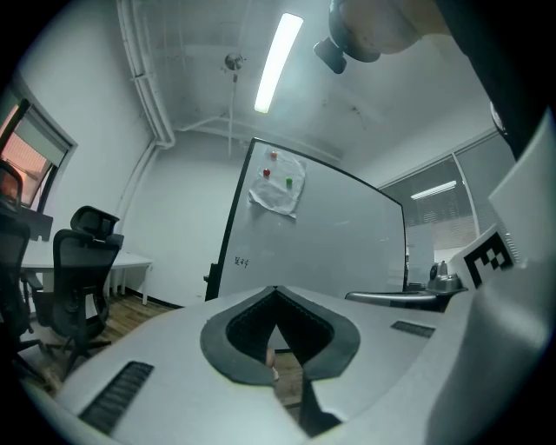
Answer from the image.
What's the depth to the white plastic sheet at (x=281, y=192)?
20.8 in
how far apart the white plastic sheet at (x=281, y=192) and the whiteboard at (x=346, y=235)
14.6 in
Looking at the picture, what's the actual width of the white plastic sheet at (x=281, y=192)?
7.9 in
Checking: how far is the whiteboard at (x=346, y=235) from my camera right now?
22.7 in
